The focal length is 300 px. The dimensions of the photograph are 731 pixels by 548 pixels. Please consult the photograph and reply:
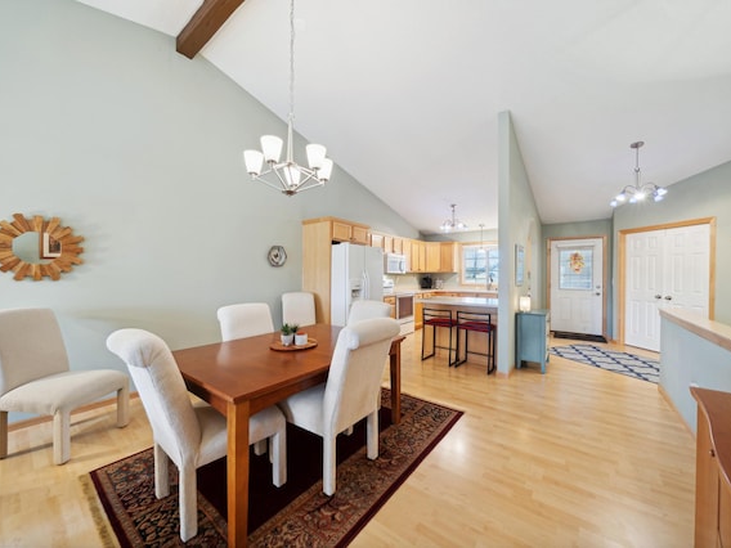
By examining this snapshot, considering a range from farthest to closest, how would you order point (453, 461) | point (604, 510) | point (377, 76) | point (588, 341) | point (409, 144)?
point (588, 341) > point (409, 144) > point (377, 76) > point (453, 461) > point (604, 510)

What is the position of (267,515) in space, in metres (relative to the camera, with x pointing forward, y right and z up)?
(1.56, -0.51, -1.25)

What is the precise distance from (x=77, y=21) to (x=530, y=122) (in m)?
4.63

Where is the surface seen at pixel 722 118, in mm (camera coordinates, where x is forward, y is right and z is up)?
(3004, 3669, 1594)

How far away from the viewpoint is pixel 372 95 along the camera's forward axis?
3.52 m

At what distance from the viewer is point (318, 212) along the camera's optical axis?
15.4ft

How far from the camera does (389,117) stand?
150 inches

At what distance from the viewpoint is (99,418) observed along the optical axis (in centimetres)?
261

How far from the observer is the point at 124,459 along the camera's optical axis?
203cm

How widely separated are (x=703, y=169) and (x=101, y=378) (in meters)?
7.06

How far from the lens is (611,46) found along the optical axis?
2.42 metres

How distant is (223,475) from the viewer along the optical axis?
1.89 metres

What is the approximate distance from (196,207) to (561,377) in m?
4.70

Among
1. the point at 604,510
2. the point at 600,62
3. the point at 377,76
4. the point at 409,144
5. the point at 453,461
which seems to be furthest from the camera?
the point at 409,144

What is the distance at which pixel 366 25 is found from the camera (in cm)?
271

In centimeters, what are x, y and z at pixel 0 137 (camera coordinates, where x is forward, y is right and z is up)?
(237, -284, 107)

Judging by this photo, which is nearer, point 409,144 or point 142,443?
point 142,443

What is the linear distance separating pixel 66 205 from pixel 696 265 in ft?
24.4

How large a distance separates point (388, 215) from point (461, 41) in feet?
11.9

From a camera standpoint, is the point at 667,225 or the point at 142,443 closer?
the point at 142,443

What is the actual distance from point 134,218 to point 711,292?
6.95 meters

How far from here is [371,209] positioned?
225 inches

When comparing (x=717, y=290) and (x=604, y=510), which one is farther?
(x=717, y=290)
